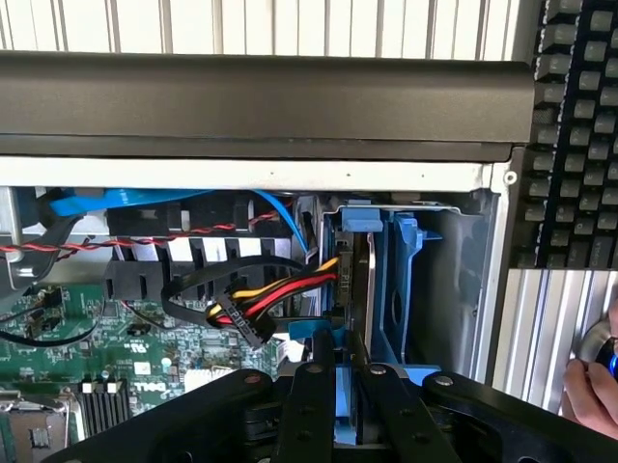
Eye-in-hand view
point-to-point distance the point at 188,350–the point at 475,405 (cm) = 28.1
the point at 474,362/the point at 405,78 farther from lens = point at 474,362
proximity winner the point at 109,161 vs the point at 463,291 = point at 109,161
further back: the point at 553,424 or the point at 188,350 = point at 188,350
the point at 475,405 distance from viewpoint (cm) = 9.0
